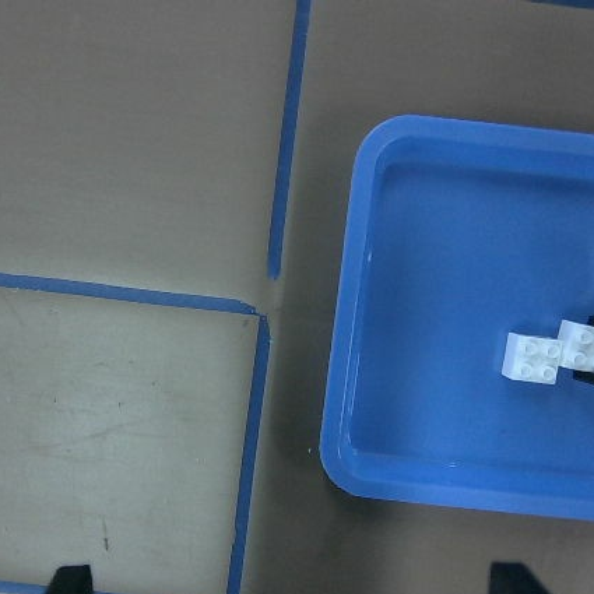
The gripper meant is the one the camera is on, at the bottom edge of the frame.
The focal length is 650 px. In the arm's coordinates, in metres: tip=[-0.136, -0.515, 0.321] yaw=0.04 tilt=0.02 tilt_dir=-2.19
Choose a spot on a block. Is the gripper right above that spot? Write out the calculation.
Block: at (530, 357)
Spot straight below the gripper: (266, 361)
Error right in the picture ≈ 0.187 m
Error up in the picture ≈ 0.007 m
Picture right, in the arm's axes = (cos(yaw), sin(yaw)) = (cos(0.04), sin(0.04)) = (0.999, 0.040)
Picture up, in the arm's axes = (-sin(yaw), cos(yaw)) = (-0.040, 0.999)
Move = error right × picture right + error up × picture up = 0.187 × (0.999, 0.040) + 0.007 × (-0.040, 0.999) = (0.187, 0.014) m
New position = tip + move = (-0.136, -0.515) + (0.187, 0.014) = (0.051, -0.501) m
Length of the move = √(0.187² + 0.014²) = 0.188 m
Lined up (within 0.02 m)? 0.188 ≥ 0.02, so no
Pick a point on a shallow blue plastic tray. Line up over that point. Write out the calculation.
Shallow blue plastic tray: at (487, 231)
Spot straight below the gripper: (266, 361)
Error right in the picture ≈ 0.161 m
Error up in the picture ≈ 0.096 m
Picture right, in the arm's axes = (cos(yaw), sin(yaw)) = (cos(0.04), sin(0.04)) = (0.999, 0.040)
Picture up, in the arm's axes = (-sin(yaw), cos(yaw)) = (-0.040, 0.999)
Move = error right × picture right + error up × picture up = 0.161 × (0.999, 0.040) + 0.096 × (-0.040, 0.999) = (0.157, 0.102) m
New position = tip + move = (-0.136, -0.515) + (0.157, 0.102) = (0.021, -0.413) m
Length of the move = √(0.157² + 0.102²) = 0.187 m
Already lined up (within 0.02 m)? 0.187 ≥ 0.02, so no
